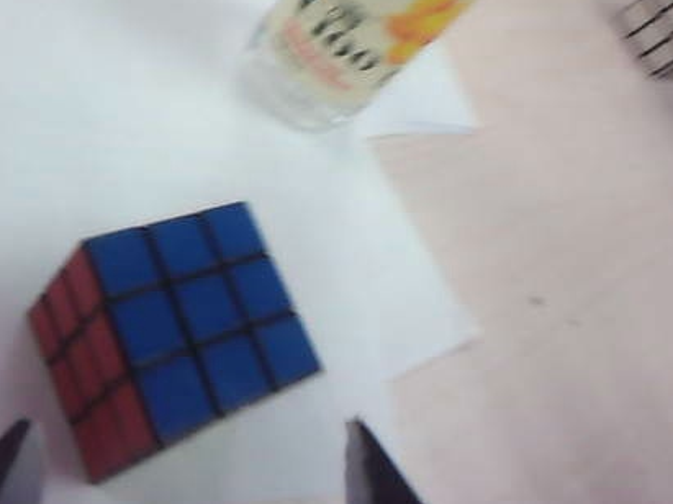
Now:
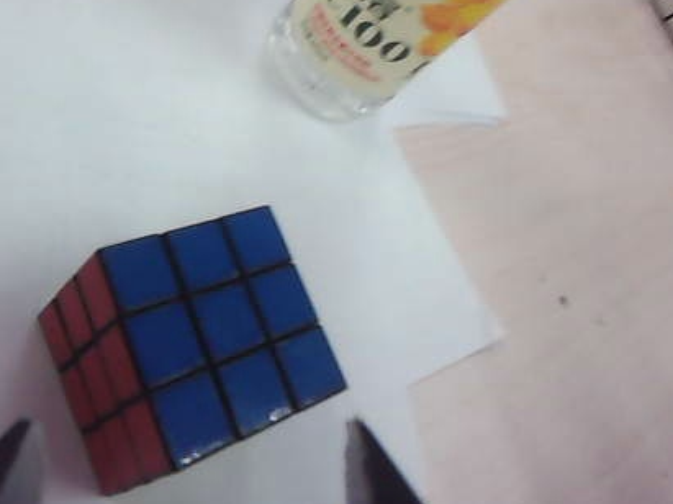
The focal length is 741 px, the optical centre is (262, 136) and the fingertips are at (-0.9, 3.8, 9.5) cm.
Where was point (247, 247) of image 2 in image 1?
[225, 238]
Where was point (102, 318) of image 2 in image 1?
[88, 304]
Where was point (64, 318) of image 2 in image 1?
[52, 310]
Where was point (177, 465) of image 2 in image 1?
[163, 442]
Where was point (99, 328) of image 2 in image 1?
[85, 315]
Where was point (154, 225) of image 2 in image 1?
[136, 219]
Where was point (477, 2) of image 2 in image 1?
[439, 11]
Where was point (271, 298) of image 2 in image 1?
[248, 286]
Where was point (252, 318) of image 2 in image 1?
[231, 304]
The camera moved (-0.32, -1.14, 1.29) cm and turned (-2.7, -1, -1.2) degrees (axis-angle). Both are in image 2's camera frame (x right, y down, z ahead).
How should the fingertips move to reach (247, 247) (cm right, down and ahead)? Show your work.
Same point in image 1: (225, 238)
Lens distortion: small
With the camera's turn undone = (225, 238) rotated by (2.7, 1, 1.2) degrees = (236, 202)
Parallax in y = 202 − 247 = -45 px
Pixels from centre = 202 − 136 = 66 px
Depth = (focal length × move down − pixels from centre × move ahead) ÷ parallax = (741 × (-1.14) − 66 × 1.29) ÷ (-45) = (-844.74 − 85.14) ÷ (-45) = -929.88 ÷ (-45) = 20.7 cm
Right of the camera = (x − centre x) × depth ÷ focal length = (247 − 262) × 20.7 ÷ 741 = -0.4 cm
Down from the camera = (y − centre y) × depth ÷ focal length = (247 − 136) × 20.7 ÷ 741 = 3.1 cm
From the fingertips = (right, down, depth) − fingertips = (-0.4, 3.1, 20.7) − (-0.9, 3.8, 9.5) = (0.5, -0.7, 11.2) cm
Between the fingers? no
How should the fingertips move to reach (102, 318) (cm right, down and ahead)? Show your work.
Same point in image 1: (88, 304)
Lens distortion: small
With the camera's turn undone = (88, 304) rotated by (2.7, 1, 1.2) degrees = (100, 264)
Parallax in y = 264 − 318 = -54 px
Pixels from centre = 264 − 136 = 128 px
Depth = (focal length × move down − pixels from centre × move ahead) ÷ parallax = (741 × (-1.14) − 128 × 1.29) ÷ (-54) = (-844.74 − 165.12) ÷ (-54) = -1009.86 ÷ (-54) = 18.7 cm
Right of the camera = (x − centre x) × depth ÷ focal length = (102 − 262) × 18.7 ÷ 741 = -4.0 cm
Down from the camera = (y − centre y) × depth ÷ focal length = (318 − 136) × 18.7 ÷ 741 = 4.6 cm
From the fingertips = (right, down, depth) − fingertips = (-4.0, 4.6, 18.7) − (-0.9, 3.8, 9.5) = (-3.1, 0.8, 9.2) cm
Between the fingers? no
